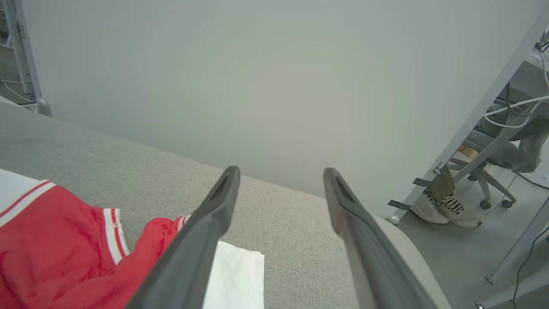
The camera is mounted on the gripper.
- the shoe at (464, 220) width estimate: 10.1 centimetres
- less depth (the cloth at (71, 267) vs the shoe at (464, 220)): The cloth
